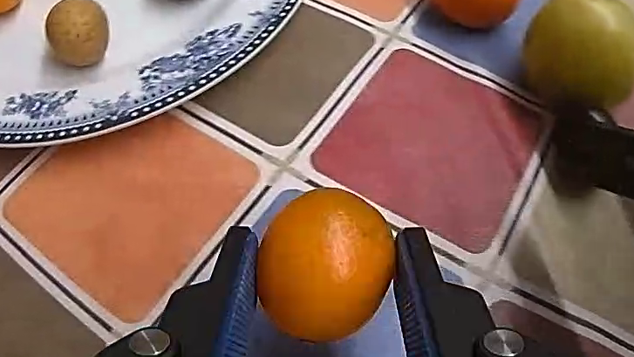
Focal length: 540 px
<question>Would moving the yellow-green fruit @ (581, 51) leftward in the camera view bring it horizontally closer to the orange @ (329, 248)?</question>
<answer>Yes</answer>
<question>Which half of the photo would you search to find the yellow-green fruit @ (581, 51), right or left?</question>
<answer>Right</answer>
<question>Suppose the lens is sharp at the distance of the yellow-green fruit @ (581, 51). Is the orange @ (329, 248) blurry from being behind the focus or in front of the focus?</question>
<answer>In front of the focus</answer>
